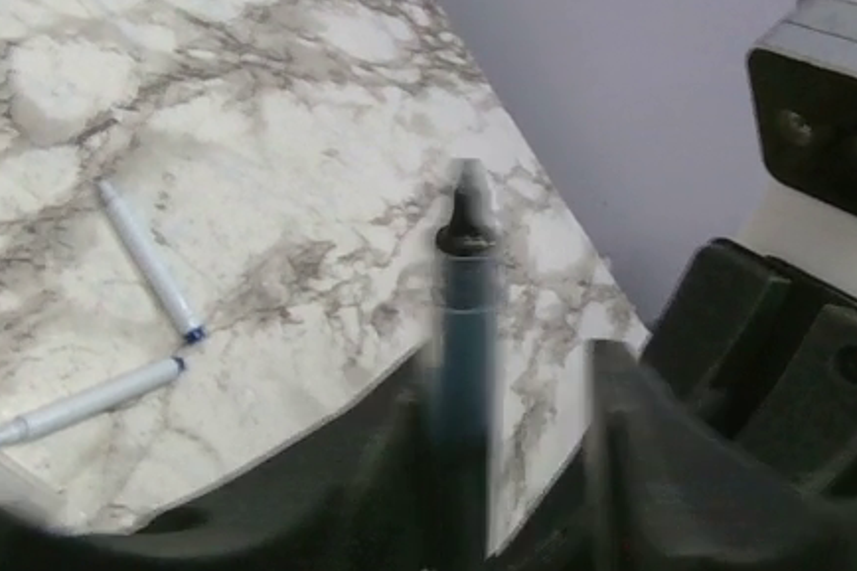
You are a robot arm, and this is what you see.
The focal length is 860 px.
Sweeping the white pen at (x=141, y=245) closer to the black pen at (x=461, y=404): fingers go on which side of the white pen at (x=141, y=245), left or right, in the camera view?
left
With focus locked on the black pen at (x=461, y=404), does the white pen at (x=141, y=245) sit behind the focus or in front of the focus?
behind the focus
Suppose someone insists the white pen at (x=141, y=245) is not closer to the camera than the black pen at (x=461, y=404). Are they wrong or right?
right
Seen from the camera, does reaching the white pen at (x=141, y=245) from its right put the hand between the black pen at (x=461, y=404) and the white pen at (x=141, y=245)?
yes
